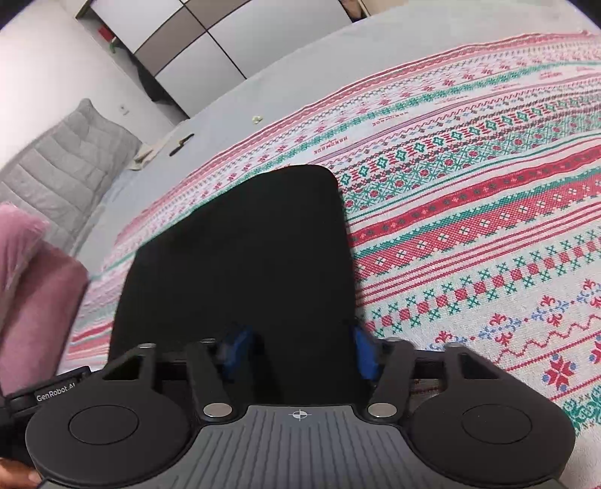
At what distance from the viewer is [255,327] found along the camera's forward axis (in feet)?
0.472

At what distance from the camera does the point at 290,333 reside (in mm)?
132

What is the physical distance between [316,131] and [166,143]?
102.6cm

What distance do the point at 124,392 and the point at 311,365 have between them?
8.0 cm

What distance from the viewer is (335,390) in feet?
0.345

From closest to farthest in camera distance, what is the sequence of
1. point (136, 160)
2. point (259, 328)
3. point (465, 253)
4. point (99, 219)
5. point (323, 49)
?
point (465, 253) → point (259, 328) → point (323, 49) → point (99, 219) → point (136, 160)

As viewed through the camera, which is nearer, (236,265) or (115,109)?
(236,265)

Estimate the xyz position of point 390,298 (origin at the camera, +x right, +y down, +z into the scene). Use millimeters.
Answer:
(41, 17, 126)

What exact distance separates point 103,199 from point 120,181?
140 millimetres

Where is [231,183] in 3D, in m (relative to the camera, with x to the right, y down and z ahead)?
(-0.083, -0.089, 0.304)

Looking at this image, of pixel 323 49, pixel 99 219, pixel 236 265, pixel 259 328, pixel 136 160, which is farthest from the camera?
pixel 136 160

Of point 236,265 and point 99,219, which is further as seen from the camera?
point 99,219

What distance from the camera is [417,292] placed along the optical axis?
119 mm

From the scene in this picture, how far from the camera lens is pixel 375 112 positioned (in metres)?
0.226

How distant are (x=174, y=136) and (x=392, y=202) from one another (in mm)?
1114

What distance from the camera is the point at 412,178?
15.8cm

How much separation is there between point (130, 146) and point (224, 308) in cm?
179.6

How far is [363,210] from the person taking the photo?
0.167 meters

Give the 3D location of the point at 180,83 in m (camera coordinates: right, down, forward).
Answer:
(-0.904, -1.306, 1.596)

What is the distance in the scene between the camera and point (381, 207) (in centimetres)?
16.0

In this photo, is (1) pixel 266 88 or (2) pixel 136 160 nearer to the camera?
(1) pixel 266 88

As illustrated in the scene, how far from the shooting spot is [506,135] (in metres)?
0.133

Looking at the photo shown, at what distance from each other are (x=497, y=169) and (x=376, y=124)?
120 millimetres
